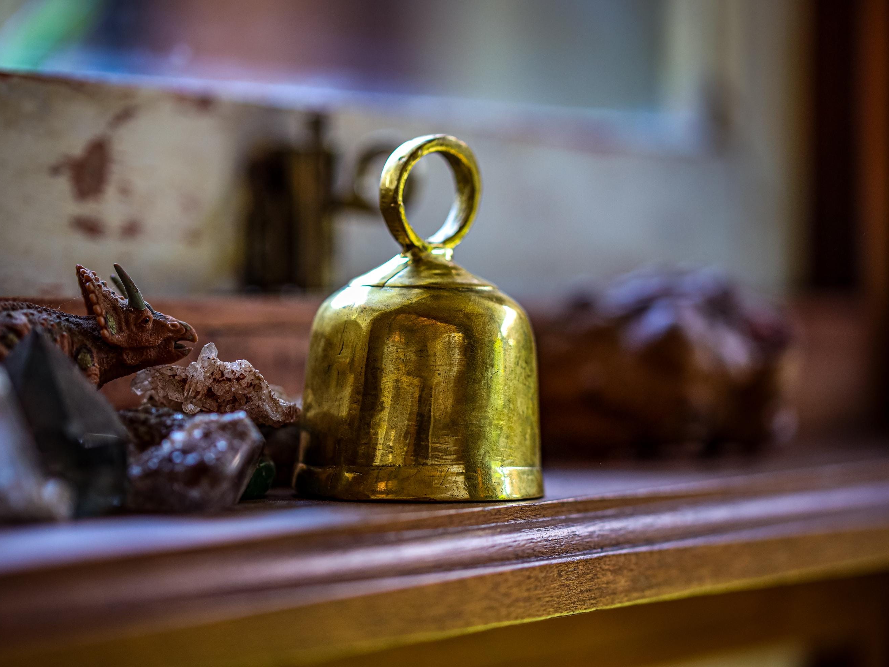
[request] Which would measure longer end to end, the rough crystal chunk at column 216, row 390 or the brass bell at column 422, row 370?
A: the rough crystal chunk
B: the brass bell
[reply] B
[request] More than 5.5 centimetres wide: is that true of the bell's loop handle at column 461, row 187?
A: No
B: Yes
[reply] A
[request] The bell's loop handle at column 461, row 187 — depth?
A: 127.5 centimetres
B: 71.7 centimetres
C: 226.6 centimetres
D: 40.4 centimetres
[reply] D
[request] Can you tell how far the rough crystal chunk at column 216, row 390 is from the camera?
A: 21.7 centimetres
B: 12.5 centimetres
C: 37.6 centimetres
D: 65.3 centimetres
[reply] C
